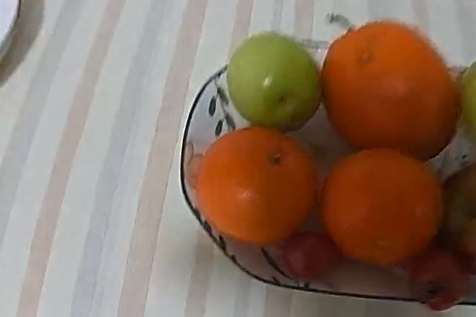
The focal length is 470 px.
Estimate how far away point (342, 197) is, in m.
0.22
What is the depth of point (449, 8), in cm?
33.7
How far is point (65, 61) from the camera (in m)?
0.32
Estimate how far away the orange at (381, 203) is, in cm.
23.3
